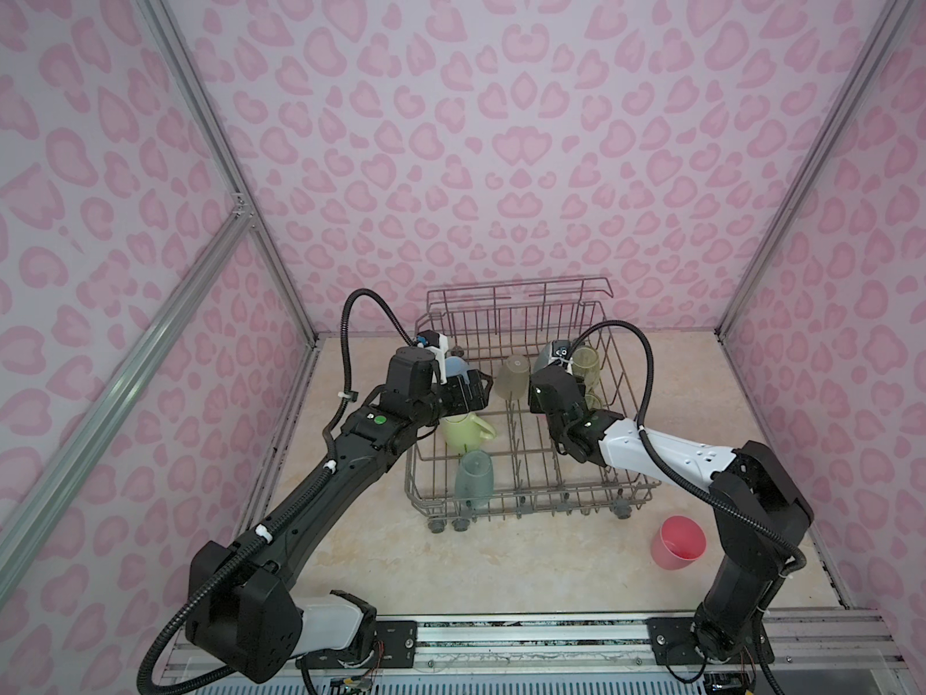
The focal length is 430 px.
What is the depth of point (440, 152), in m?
0.895
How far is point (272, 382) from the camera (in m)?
1.092
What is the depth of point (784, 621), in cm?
78.0
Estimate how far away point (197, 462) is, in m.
0.822
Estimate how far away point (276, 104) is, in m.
0.817
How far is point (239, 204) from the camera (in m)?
0.916
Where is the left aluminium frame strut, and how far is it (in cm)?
(76, 461), 54.2 cm
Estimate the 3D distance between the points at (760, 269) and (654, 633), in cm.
86.4
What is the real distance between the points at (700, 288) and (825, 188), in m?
0.339
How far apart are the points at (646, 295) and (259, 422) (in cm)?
103.4
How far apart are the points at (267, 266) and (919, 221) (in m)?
1.291
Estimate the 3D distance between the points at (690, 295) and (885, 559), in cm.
69.5
